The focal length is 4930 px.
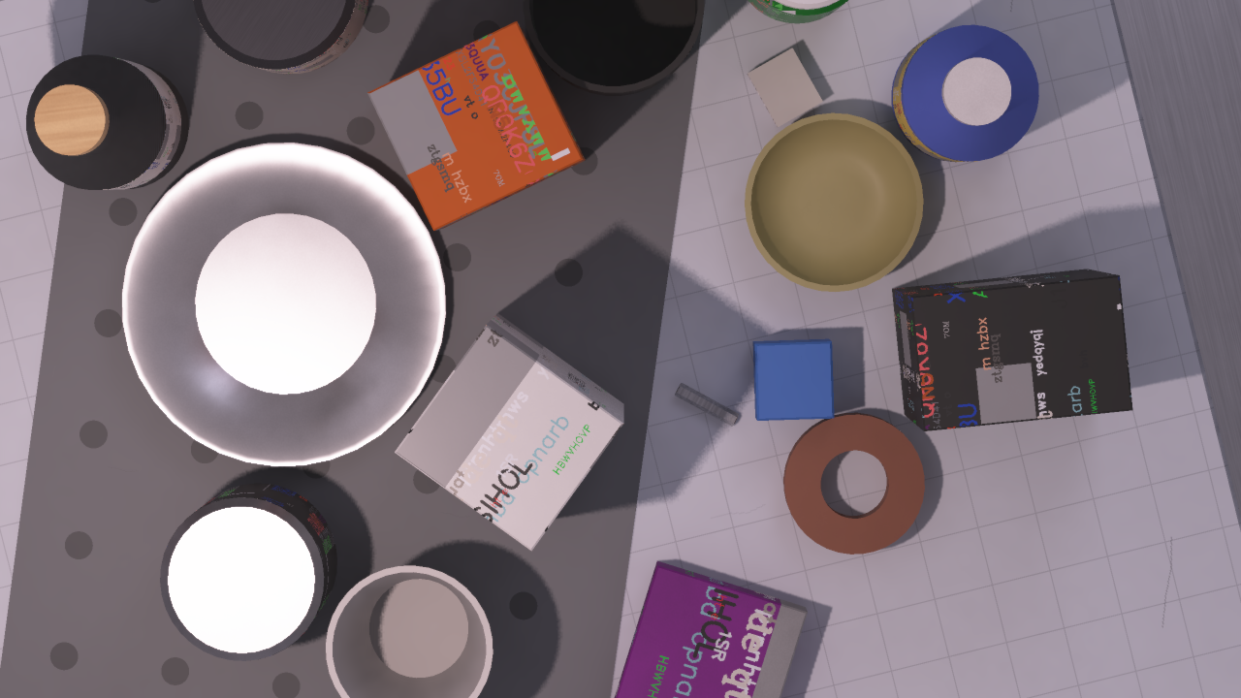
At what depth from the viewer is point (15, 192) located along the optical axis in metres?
2.324

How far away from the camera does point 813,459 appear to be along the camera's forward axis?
7.574ft

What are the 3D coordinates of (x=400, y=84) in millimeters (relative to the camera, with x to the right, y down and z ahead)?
(-98, -118, 2197)

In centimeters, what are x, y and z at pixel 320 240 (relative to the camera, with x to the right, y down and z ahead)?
(-14.1, -5.1, 232.0)

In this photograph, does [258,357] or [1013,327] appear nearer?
[1013,327]

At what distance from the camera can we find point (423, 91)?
219.7 cm

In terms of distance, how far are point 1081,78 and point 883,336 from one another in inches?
6.03

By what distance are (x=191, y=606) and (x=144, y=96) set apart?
0.762 feet

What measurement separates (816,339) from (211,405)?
286mm

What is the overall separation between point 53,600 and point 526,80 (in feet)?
1.162

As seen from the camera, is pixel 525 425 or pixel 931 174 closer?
pixel 525 425

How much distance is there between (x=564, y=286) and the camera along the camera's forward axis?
2324mm

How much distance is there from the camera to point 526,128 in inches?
86.53

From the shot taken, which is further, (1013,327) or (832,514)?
(832,514)

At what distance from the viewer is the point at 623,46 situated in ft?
7.599

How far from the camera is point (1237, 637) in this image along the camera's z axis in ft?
7.646

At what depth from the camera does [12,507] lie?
2329 millimetres
